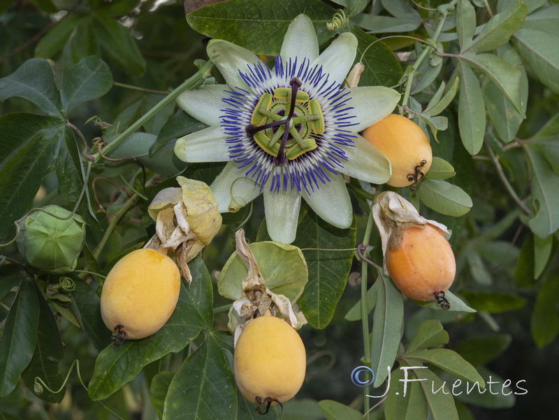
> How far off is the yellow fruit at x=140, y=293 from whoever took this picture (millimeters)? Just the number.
399
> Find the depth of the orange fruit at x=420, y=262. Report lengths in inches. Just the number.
16.7
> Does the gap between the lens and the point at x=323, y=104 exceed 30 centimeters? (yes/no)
yes
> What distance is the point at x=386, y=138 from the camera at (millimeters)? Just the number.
442
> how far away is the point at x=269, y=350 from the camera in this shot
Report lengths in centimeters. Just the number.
39.7
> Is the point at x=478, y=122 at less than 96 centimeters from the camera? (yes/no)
yes
